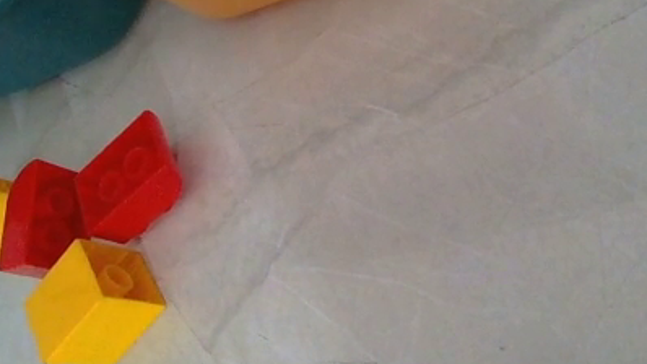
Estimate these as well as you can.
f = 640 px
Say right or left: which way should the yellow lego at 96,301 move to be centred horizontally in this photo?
Right
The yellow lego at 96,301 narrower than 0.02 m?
No
